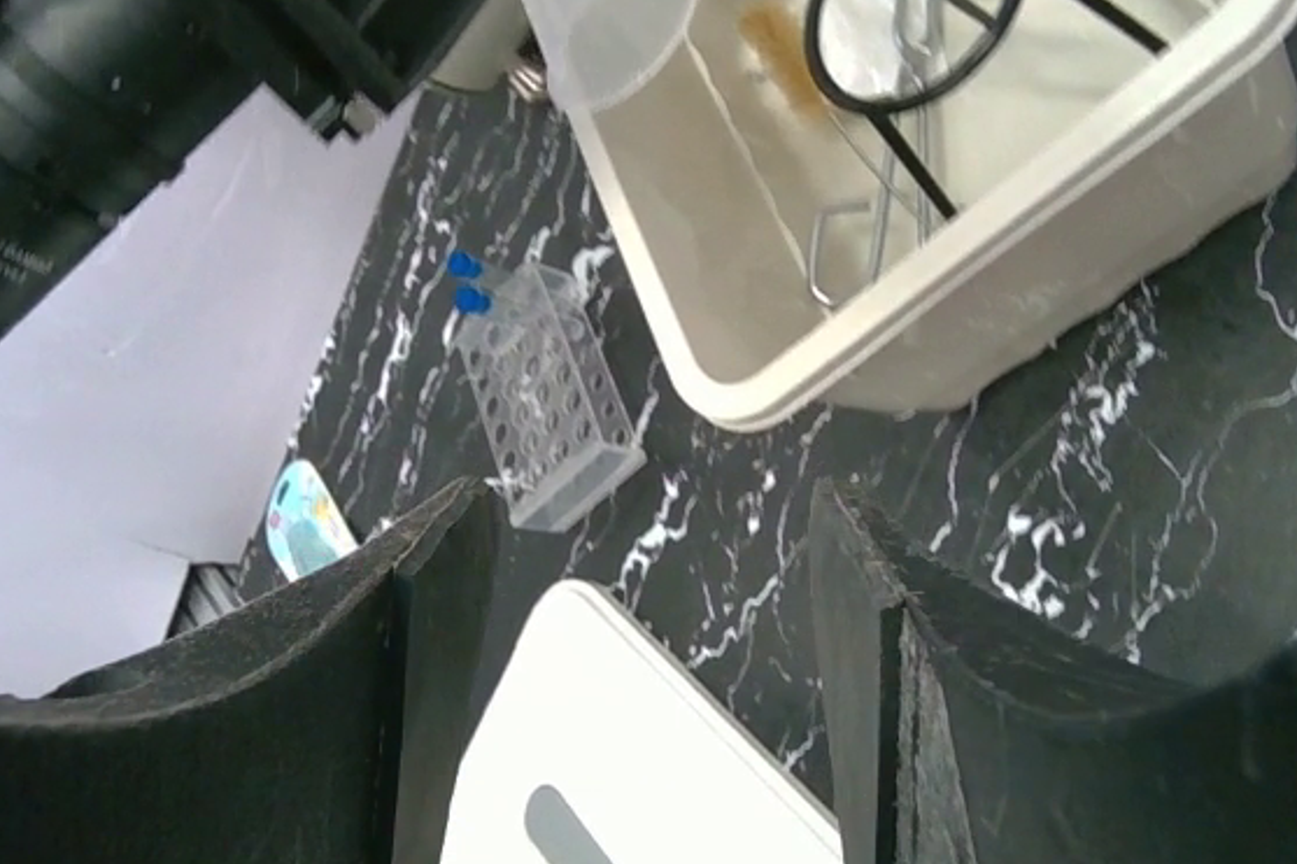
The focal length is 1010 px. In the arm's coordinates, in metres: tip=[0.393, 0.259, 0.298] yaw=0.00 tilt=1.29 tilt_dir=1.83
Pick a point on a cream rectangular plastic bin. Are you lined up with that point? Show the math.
Cream rectangular plastic bin: at (1114, 147)
Spot straight below the gripper: (1197, 612)
Offset right in the image ~ 0.037 m (measured parallel to the ground, though from here the point appears left of the landing spot)
Offset up in the image ~ 0.102 m
Image right, in the arm's axes = (cos(yaw), sin(yaw)) = (cos(0.00), sin(0.00)) = (1.000, 0.000)
Image up, in the arm's axes = (-sin(yaw), cos(yaw)) = (0.000, 1.000)
Move = offset right * image right + offset up * image up = 0.037 * (1.000, 0.000) + 0.102 * (0.000, 1.000) = (0.037, 0.102) m
Goal = tip + move = (0.393, 0.259) + (0.037, 0.102) = (0.430, 0.361) m
Length of the move = sqrt(0.037**2 + 0.102**2) = 0.109 m
Lined up (within 0.02 m)? 0.109 >= 0.02, so no
